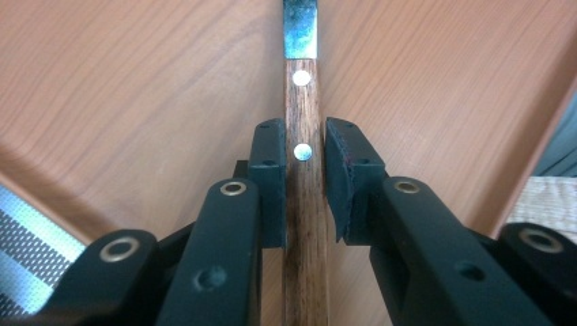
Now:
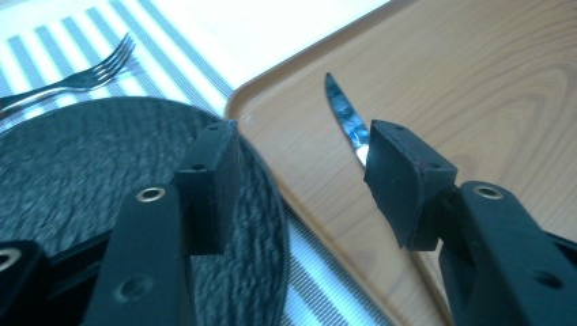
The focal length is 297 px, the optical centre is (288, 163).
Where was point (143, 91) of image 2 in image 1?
out of view
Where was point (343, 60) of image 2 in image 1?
out of view
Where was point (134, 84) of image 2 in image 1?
out of view
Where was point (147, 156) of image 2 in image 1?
out of view
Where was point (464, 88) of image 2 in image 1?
out of view
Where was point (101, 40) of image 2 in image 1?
out of view
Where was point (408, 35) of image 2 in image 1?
out of view
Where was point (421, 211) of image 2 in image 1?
on the gripper
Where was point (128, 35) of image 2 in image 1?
out of view
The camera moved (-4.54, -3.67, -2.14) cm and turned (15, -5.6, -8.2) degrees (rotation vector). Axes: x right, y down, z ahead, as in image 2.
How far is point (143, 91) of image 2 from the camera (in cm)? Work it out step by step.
Match in image 1: out of view, so can't triangulate
Depth by eye: about 19.7 cm
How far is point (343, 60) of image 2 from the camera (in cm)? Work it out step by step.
Match in image 1: out of view, so can't triangulate
Depth by eye: about 21.9 cm
